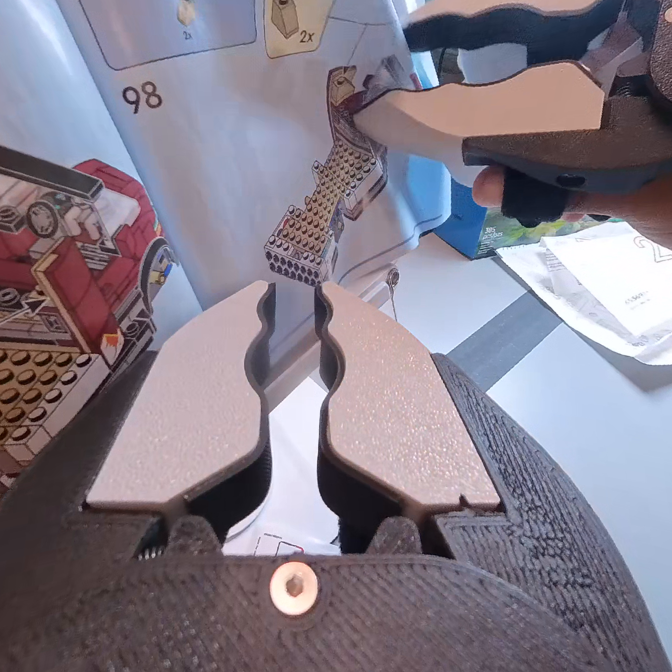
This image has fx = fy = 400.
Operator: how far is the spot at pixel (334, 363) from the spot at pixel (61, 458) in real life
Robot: Looks like 5.8 cm.
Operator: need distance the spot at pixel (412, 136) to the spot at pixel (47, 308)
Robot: Somewhere around 14.1 cm.
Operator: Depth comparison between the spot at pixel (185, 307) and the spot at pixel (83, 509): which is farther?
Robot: That's the spot at pixel (185, 307).
